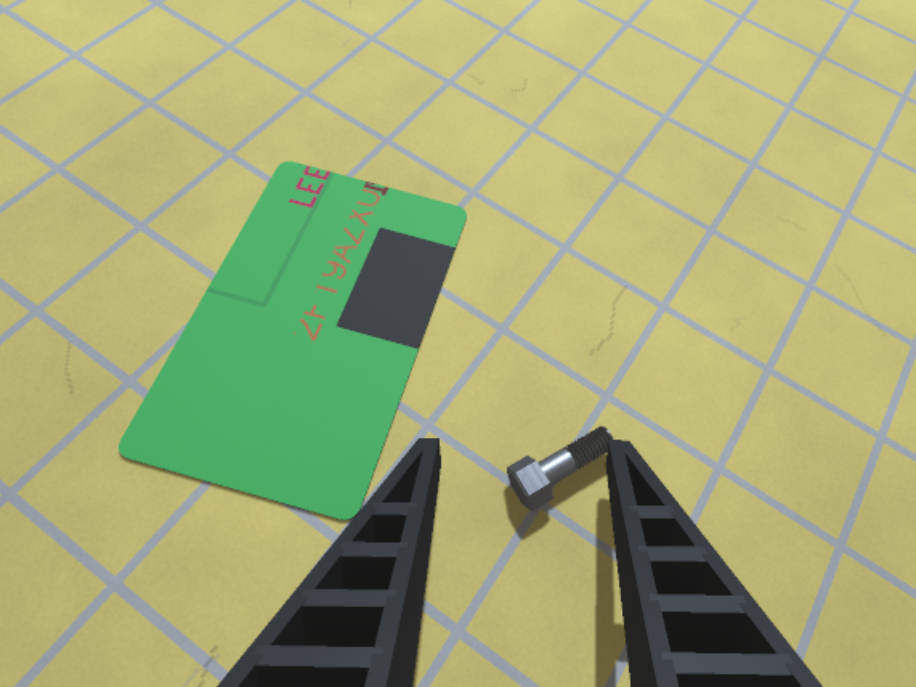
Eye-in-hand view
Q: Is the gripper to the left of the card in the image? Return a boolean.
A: False
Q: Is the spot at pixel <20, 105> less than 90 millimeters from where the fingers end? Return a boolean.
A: False
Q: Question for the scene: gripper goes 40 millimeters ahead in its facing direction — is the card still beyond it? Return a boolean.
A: False
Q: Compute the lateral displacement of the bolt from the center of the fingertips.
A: That's 7 millimeters to the right.
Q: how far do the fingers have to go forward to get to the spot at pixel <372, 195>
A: I'd say 63 millimeters.
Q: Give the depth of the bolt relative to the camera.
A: Depth: 132 millimeters.
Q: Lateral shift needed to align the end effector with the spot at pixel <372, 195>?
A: Maybe 42 millimeters to the left.
